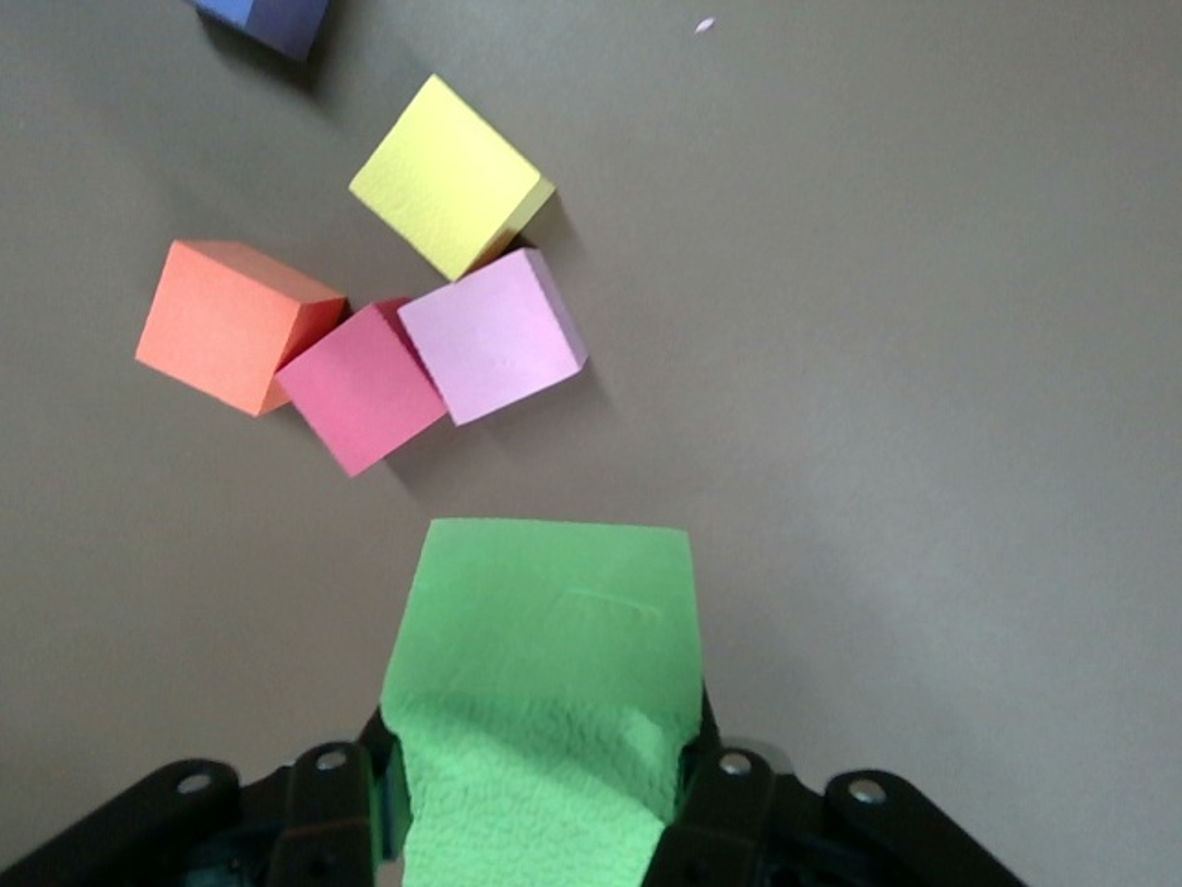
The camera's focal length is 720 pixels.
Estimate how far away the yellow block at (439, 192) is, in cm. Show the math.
Physical size ≈ 5.9 cm
Edges: (401, 235), (495, 131)
Apparent size = sqrt((495 - 401)^2 + (235 - 131)^2) = 140 px
Distance from the camera = focal length * physical size / apparent size = 720 * 5.9 / 140 = 30.3 cm
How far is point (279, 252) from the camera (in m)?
0.373
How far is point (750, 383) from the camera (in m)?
0.381
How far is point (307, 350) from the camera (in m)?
0.356
